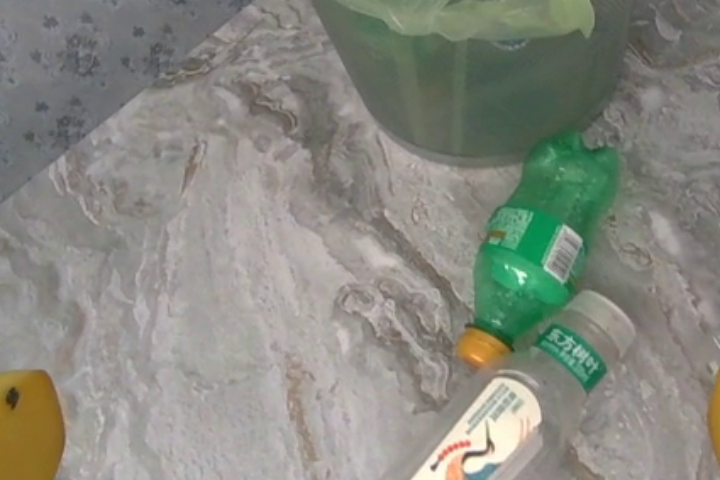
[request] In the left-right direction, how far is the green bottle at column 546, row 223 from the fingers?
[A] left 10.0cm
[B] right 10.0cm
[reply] B
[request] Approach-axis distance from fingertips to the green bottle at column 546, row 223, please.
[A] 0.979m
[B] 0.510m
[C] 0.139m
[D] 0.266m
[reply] D
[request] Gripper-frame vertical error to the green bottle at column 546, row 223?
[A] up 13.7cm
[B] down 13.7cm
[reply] B
